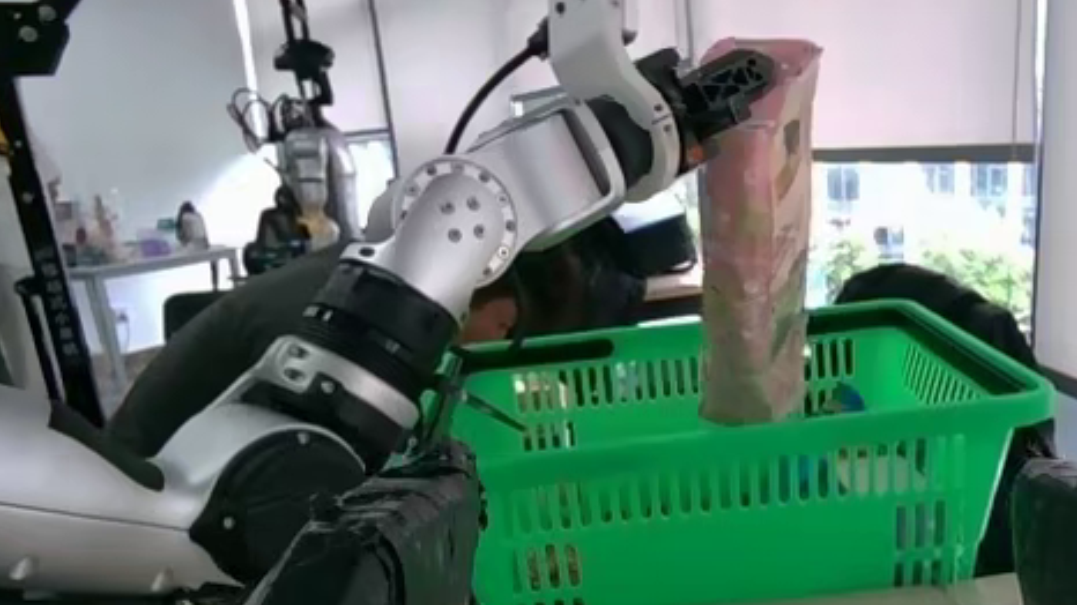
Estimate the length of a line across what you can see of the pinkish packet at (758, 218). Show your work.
True size ≈ 22.6 cm
Edge pixels: (752, 424), (764, 41)
Apparent size = √((764 - 752)² + (424 - 41)²) = 383 px
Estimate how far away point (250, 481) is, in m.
0.333
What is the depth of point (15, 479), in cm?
29.3
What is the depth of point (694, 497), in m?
0.590
